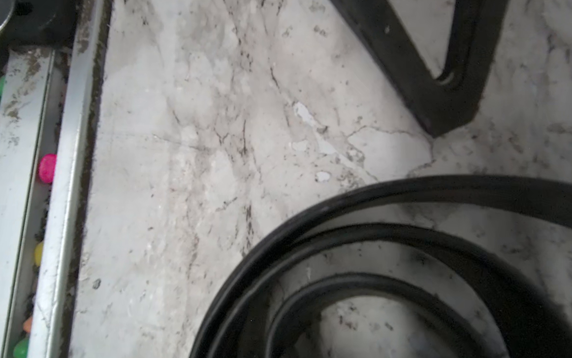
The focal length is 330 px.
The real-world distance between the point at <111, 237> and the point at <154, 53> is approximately 7.5 centimeters.
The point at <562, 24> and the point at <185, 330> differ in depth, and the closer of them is the point at <185, 330>.
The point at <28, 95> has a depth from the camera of 13.4 centimeters.
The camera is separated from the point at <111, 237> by 12.5 centimeters.
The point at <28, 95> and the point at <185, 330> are 11.4 centimeters apart.
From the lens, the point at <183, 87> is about 13.8 centimeters away.
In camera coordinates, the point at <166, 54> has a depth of 14.2 centimeters.
